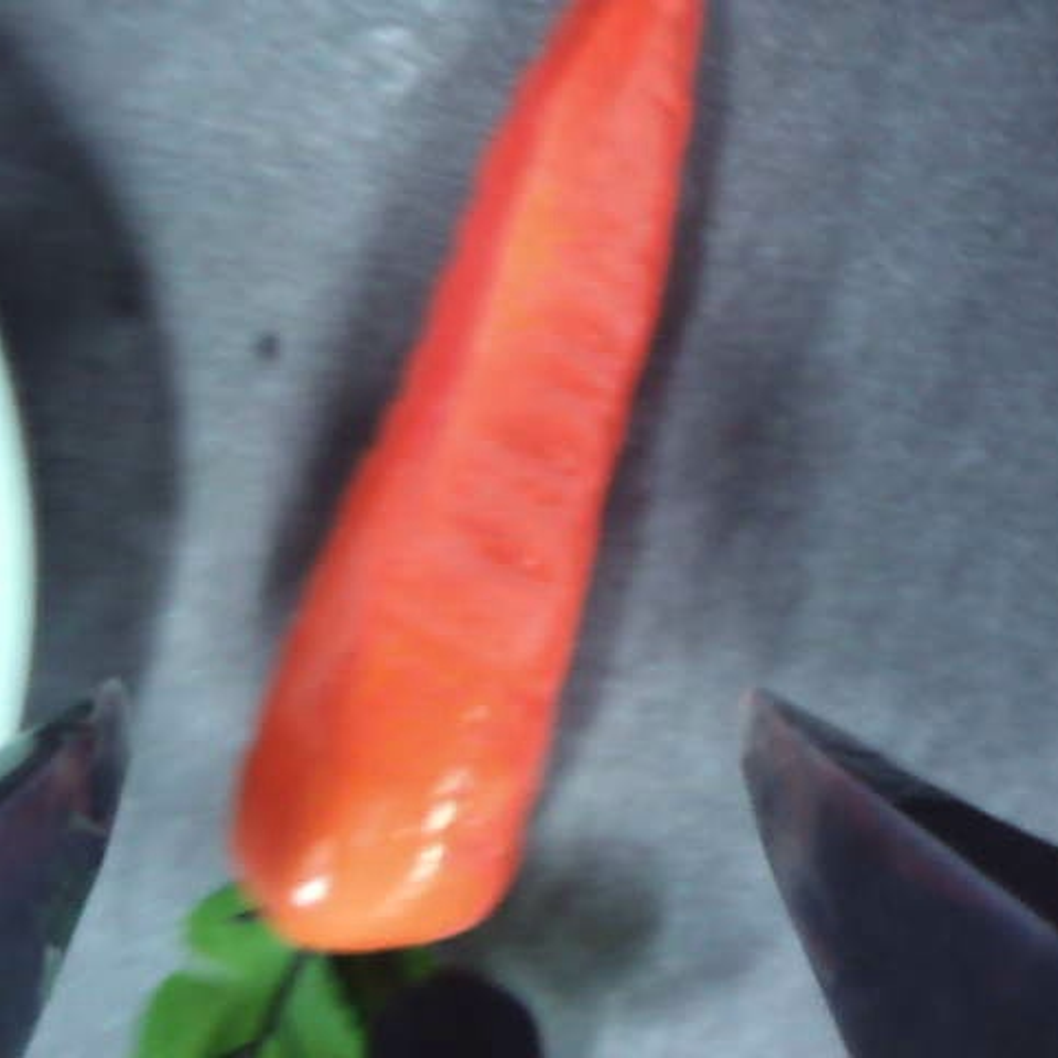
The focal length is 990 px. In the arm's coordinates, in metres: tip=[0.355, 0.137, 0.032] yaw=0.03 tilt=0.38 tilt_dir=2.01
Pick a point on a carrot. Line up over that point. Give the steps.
Carrot: at (477, 532)
Going straight down, the gripper lands at: (437, 717)
Error right in the image ~ 0.006 m
Error up in the image ~ 0.026 m
Image right, in the arm's axes = (cos(yaw), sin(yaw)) = (cos(0.03), sin(0.03)) = (1.000, 0.030)
Image up, in the arm's axes = (-sin(yaw), cos(yaw)) = (-0.030, 1.000)
Move = error right * image right + error up * image up = 0.006 * (1.000, 0.030) + 0.026 * (-0.030, 1.000) = (0.005, 0.026) m
New position = tip + move = (0.355, 0.137) + (0.005, 0.026) = (0.360, 0.163) m
Distance to move = sqrt(0.005**2 + 0.026**2) = 0.026 m
Lined up before moving (within 0.02 m)? 0.026 >= 0.02, so no
